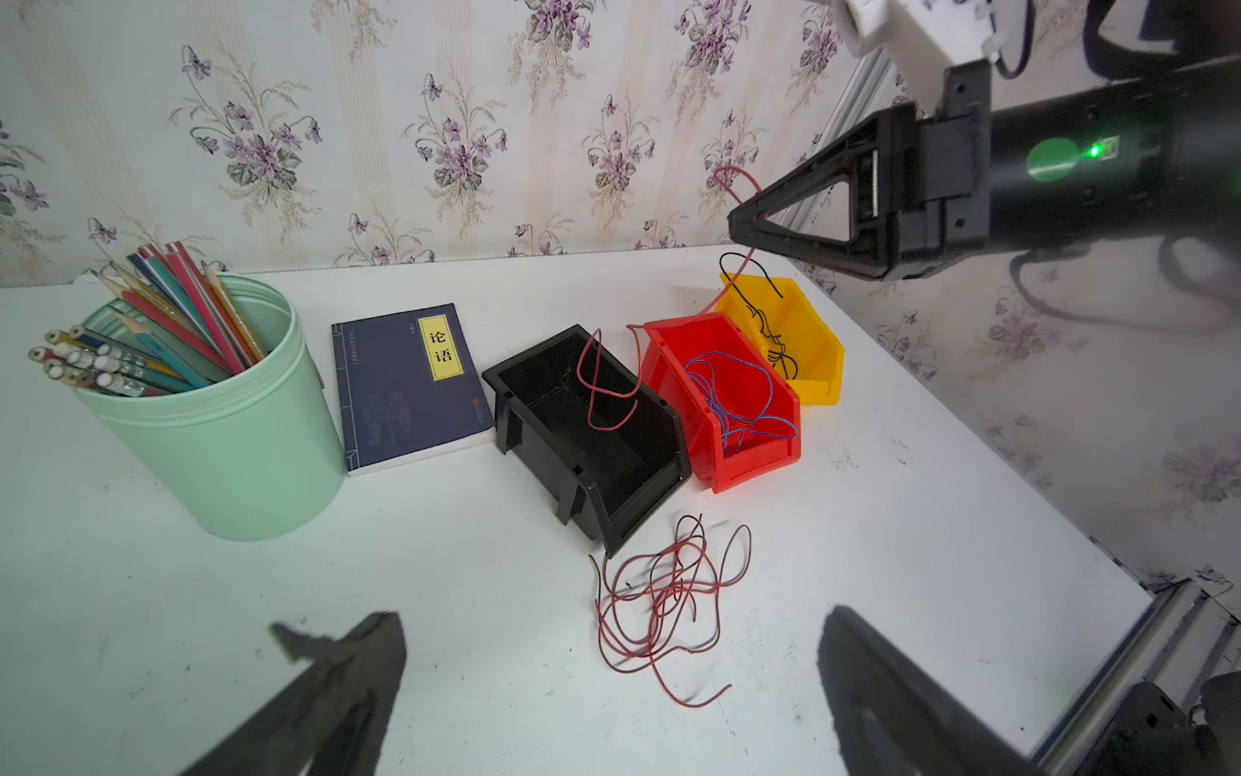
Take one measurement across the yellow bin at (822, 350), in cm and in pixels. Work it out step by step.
Actual span ≈ 20.0 cm
Edges: (732, 273), (841, 389)
Span in pixels = √((841 - 732)² + (389 - 273)²) = 159 px
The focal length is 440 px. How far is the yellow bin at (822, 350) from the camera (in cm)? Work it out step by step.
Depth = focal length · actual span / span in pixels = 440 · 20.0 / 159 = 55.3 cm
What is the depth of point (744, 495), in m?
0.462
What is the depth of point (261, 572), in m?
0.318
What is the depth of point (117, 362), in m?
0.222
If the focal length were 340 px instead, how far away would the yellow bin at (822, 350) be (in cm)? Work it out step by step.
Depth = focal length · actual span / span in pixels = 340 · 20.0 / 159 = 42.8 cm
